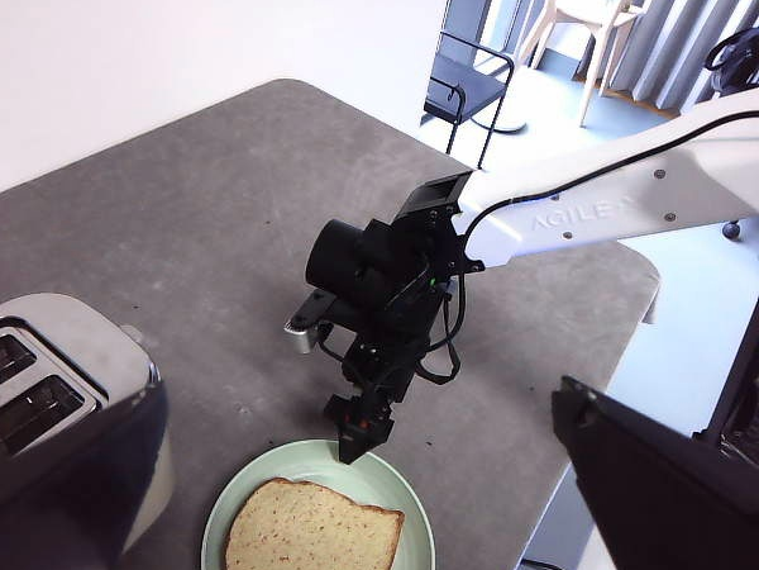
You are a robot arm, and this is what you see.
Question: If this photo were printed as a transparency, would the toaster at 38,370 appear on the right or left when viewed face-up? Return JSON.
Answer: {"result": "left"}

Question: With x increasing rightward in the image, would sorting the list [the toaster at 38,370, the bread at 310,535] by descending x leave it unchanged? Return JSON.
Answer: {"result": "no"}

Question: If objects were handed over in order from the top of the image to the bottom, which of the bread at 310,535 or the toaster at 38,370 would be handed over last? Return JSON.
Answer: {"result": "the bread"}

